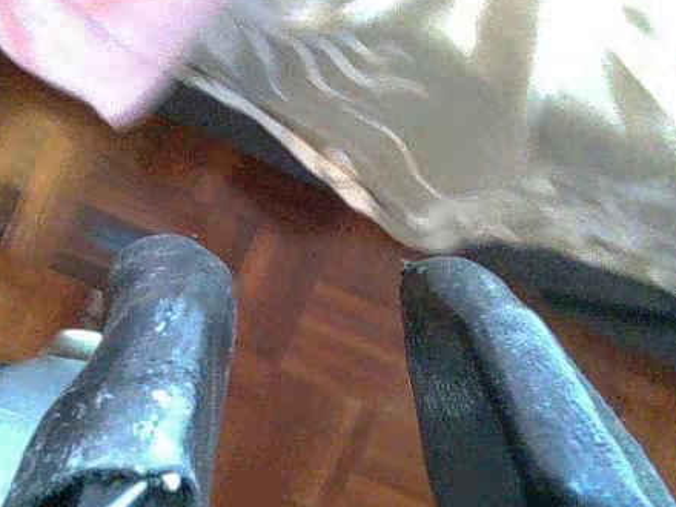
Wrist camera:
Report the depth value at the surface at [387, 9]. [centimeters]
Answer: 25.4 cm.
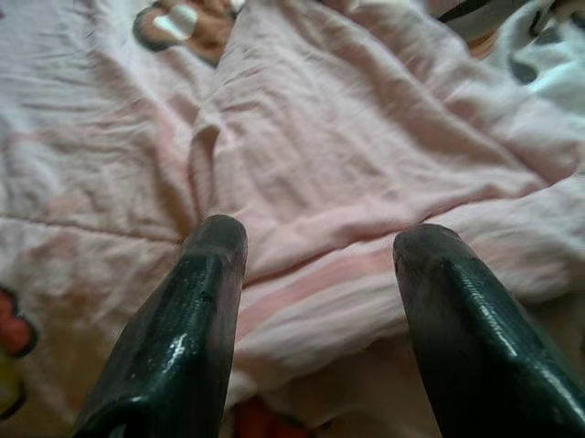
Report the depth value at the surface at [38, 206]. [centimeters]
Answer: 22.5 cm.
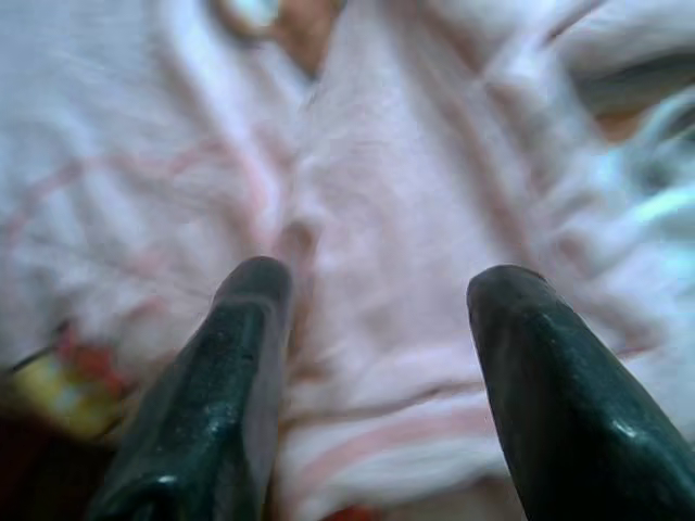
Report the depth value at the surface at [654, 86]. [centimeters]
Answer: 25.0 cm.
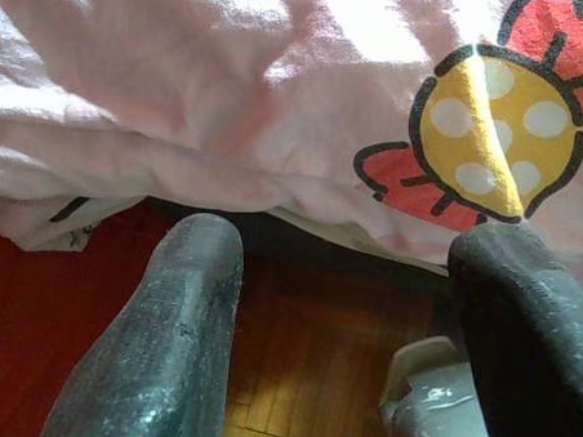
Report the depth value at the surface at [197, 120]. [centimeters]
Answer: 22.6 cm.
